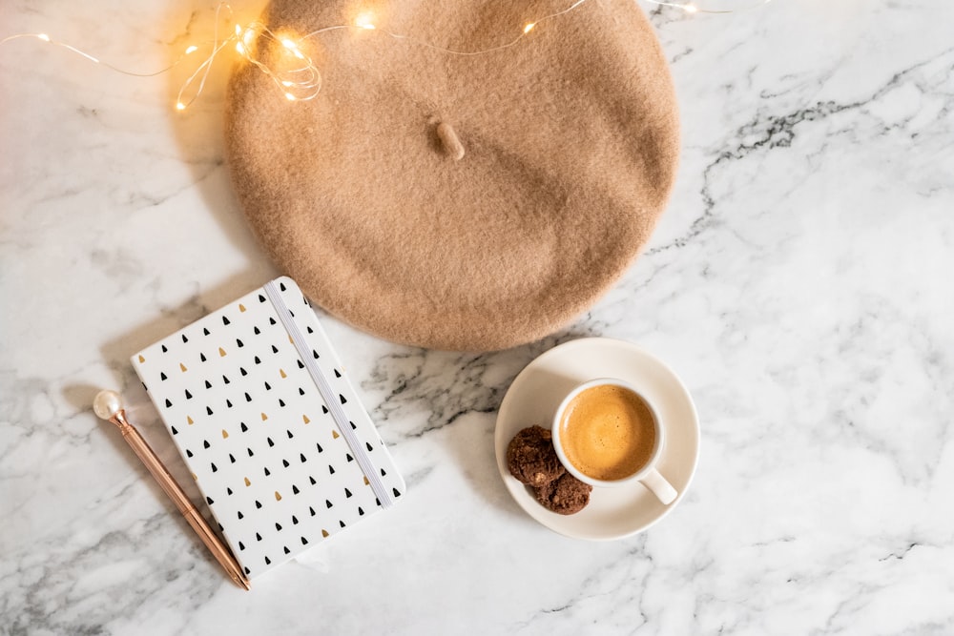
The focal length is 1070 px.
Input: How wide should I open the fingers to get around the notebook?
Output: It's about 10.3 cm across.
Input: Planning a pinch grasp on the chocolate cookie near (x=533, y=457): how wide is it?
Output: Probably around 3.3 cm.
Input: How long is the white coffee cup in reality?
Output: Roughly 8.3 cm at its longest.
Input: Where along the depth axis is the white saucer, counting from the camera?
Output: Roughly 62.3 cm.
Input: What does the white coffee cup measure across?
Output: It's about 5.9 cm across.
